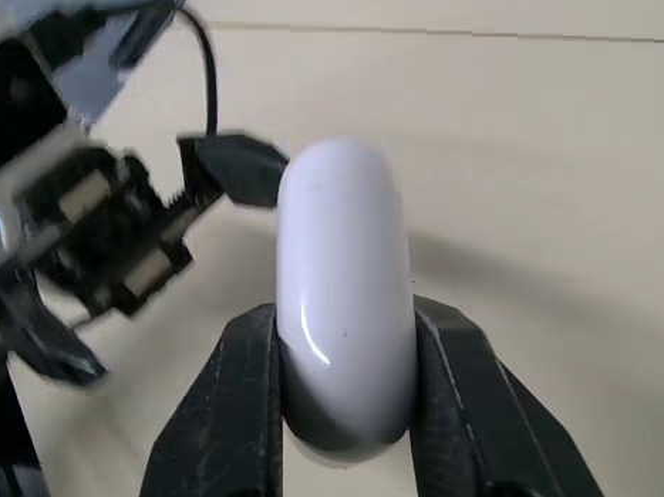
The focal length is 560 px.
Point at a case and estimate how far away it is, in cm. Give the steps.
Location: (346, 274)
Edges: (276, 306), (411, 294)
Apparent size = sqrt((411 - 276)^2 + (306 - 294)^2) = 136 px
Physical size: about 2.0 cm
Depth = focal length * physical size / apparent size = 560 * 2.0 / 136 = 8.2 cm
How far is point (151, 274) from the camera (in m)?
0.22
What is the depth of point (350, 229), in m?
0.09
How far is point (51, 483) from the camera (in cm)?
37.4
